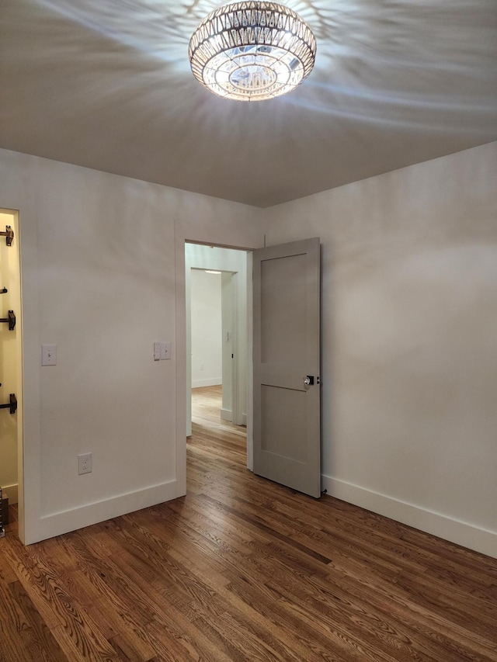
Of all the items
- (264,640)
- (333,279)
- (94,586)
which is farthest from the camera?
(333,279)

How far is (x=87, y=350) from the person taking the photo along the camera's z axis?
2854 millimetres

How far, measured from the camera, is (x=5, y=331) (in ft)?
10.7

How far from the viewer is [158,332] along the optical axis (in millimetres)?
3207

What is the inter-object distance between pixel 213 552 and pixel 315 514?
2.83 ft

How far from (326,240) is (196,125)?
5.09ft

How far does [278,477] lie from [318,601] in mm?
1521

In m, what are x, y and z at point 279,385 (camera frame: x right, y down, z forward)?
(0.26, 0.47, 3.60)

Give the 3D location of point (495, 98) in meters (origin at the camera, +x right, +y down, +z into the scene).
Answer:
(1.13, -1.06, 1.91)

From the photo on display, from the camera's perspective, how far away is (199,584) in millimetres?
2221

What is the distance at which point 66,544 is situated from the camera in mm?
2627

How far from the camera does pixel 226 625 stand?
1924mm

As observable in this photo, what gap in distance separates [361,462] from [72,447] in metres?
2.07

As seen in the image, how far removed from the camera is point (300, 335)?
3426 millimetres

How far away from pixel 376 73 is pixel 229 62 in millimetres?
644

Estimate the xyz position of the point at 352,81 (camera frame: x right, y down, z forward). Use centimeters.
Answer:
(44, -106, 177)

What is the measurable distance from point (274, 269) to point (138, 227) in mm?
1193

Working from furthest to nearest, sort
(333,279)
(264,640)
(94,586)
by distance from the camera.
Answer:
1. (333,279)
2. (94,586)
3. (264,640)

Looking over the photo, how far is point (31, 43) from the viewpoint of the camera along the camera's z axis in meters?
1.52

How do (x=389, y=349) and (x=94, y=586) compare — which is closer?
(x=94, y=586)

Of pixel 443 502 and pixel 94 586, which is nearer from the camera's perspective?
pixel 94 586

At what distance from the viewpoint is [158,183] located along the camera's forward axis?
316 cm

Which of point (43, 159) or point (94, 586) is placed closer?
point (94, 586)
